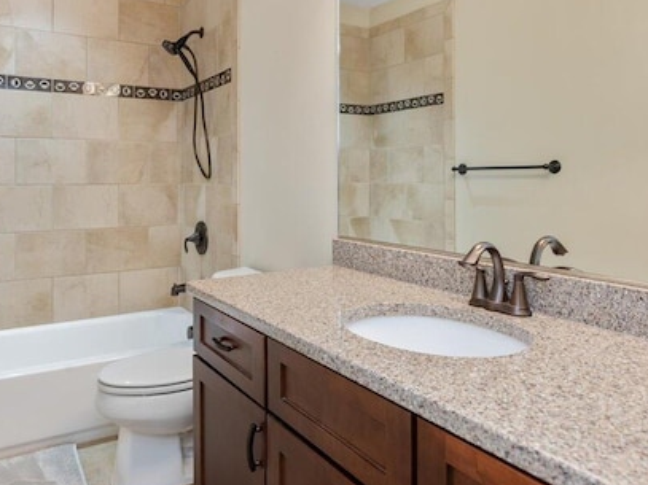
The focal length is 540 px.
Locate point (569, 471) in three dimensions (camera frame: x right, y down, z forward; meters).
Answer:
(0.26, 0.24, 0.58)

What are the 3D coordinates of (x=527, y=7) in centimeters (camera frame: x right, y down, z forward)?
(50, -58, 135)

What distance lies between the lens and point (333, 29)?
6.45 ft

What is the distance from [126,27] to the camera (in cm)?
312

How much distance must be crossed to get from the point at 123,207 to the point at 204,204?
1.74 ft

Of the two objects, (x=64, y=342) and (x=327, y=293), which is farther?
(x=64, y=342)

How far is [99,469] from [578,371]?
6.70ft

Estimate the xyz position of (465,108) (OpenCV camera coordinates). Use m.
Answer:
(0.39, -0.37, 1.52)

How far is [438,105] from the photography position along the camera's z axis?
1608 mm

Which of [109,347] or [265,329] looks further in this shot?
[109,347]

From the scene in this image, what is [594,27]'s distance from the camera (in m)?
1.20

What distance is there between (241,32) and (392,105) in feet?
3.85

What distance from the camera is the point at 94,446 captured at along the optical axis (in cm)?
242

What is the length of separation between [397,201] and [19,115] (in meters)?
2.24

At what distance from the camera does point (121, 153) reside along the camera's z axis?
3.15m

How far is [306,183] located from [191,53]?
1.49 meters

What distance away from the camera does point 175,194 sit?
3348 mm

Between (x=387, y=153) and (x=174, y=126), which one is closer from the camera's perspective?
(x=387, y=153)

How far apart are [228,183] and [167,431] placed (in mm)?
1288

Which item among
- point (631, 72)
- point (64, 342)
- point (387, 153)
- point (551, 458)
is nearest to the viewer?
point (551, 458)

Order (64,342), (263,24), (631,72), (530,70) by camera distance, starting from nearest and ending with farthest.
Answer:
(631,72) < (530,70) < (263,24) < (64,342)

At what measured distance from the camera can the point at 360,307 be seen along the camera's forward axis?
4.32ft

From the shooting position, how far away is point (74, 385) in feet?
7.77
